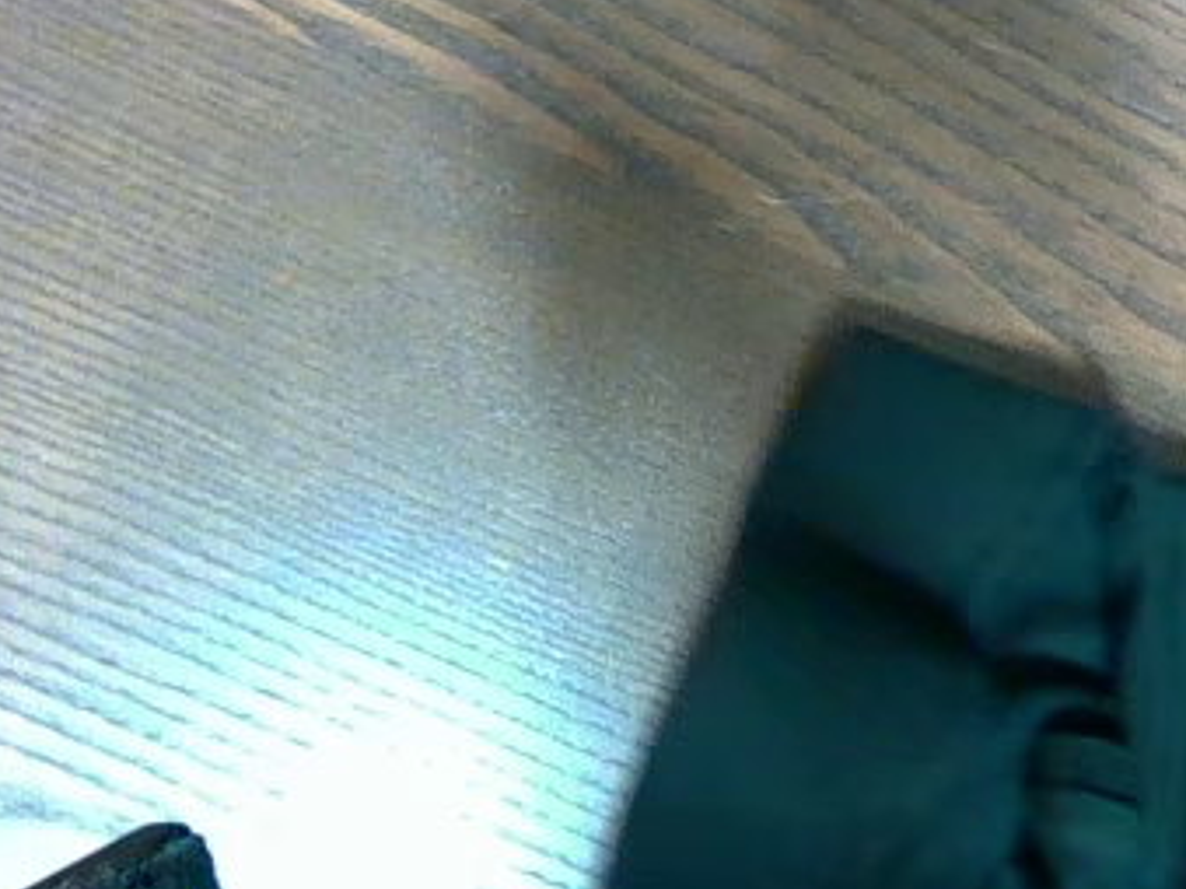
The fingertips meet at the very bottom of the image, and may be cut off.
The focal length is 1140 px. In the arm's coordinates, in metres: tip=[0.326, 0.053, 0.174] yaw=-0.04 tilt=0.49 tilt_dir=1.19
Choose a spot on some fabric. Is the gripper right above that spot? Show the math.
Fabric: at (1044, 687)
Going straight down, the gripper lands at: (615, 621)
Gap right in the image ~ 0.107 m
Gap up in the image ~ -0.017 m
Image right, in the arm's axes = (cos(yaw), sin(yaw)) = (cos(-0.04), sin(-0.04)) = (0.999, -0.040)
Image up, in the arm's axes = (-sin(yaw), cos(yaw)) = (0.040, 0.999)
Move = gap right * image right + gap up * image up = 0.107 * (0.999, -0.040) + (-0.017) * (0.040, 0.999) = (0.106, -0.021) m
New position = tip + move = (0.326, 0.053) + (0.106, -0.021) = (0.432, 0.032) m
Length of the move = sqrt(0.106**2 + (-0.021)**2) = 0.108 m
Lined up (within 0.02 m)? 0.108 >= 0.02, so no
